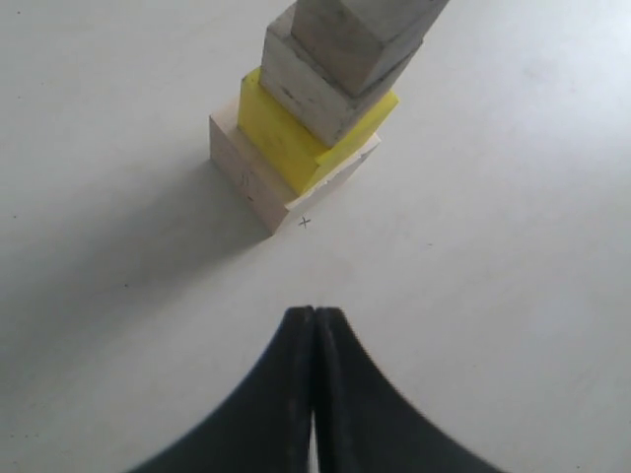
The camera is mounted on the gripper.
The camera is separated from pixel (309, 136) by 9.6 inches.
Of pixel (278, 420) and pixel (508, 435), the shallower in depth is pixel (278, 420).
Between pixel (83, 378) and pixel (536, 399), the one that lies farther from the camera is pixel (536, 399).
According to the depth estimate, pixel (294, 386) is 3.2 inches from the camera.
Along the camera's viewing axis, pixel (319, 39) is 7.3 inches out.
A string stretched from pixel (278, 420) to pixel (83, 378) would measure 11.9 inches.
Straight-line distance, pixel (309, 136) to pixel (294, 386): 6.9 inches.
